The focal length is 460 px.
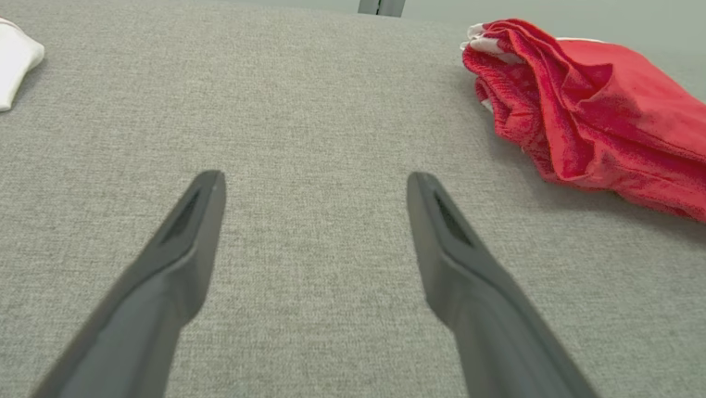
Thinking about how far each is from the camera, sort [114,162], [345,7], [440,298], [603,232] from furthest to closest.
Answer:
1. [345,7]
2. [603,232]
3. [114,162]
4. [440,298]

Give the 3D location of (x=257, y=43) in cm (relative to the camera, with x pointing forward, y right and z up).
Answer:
(32.6, -7.1, 11.7)

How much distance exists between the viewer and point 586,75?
22.8 centimetres

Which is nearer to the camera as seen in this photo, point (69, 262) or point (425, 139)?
point (69, 262)

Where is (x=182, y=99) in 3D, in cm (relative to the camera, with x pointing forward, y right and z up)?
(25.7, -10.1, 5.9)

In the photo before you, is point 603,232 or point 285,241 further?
point 603,232

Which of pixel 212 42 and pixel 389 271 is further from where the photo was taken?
pixel 212 42

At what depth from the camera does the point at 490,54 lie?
11.64 inches

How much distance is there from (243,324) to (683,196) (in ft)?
0.722

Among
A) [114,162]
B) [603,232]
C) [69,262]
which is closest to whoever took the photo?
[69,262]

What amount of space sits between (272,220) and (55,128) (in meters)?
0.130

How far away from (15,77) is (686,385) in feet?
1.167

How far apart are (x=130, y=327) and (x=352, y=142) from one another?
7.86 inches

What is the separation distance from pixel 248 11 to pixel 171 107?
170mm

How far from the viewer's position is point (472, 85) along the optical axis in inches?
13.04

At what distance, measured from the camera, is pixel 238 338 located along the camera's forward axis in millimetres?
170

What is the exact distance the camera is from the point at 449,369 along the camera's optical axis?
0.597 ft

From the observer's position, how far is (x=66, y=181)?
0.652 ft

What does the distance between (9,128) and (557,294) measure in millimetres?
281

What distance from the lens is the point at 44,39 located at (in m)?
0.283

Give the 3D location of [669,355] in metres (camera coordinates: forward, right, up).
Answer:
(0.207, 0.133, -0.066)

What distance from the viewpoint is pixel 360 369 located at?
174mm

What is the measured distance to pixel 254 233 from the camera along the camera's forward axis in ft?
0.661
